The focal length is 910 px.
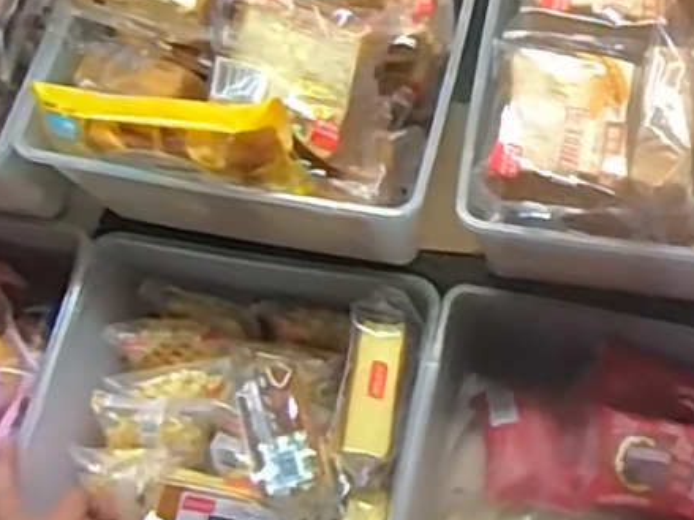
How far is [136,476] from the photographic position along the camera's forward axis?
2.634 ft

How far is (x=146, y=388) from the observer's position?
838 millimetres

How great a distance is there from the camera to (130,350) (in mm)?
854

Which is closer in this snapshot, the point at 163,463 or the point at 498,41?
the point at 498,41

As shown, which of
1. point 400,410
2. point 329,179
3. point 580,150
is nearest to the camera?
point 580,150

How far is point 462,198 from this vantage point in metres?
0.64

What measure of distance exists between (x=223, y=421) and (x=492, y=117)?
0.37 meters

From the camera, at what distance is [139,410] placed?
831 mm

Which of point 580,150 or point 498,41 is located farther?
point 498,41

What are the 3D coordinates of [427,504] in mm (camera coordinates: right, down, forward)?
(74, 217, 812)

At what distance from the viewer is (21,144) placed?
0.71m

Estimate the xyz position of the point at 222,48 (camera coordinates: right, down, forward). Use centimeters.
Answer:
(-8.5, -15.2, 68.1)

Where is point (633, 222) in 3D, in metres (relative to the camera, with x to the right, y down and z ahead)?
(0.194, -0.026, 0.593)

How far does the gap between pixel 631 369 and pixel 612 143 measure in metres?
0.26

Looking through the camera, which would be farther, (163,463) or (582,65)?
(163,463)

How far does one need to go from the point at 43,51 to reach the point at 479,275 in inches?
14.93

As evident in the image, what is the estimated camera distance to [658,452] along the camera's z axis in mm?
752

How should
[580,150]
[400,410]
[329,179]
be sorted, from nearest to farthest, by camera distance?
[580,150] < [329,179] < [400,410]

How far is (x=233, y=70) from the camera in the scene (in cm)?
66.3

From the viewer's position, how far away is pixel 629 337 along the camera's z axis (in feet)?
2.54

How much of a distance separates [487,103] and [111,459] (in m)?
0.44

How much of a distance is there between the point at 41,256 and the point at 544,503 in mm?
544

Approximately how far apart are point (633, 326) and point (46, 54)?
516mm
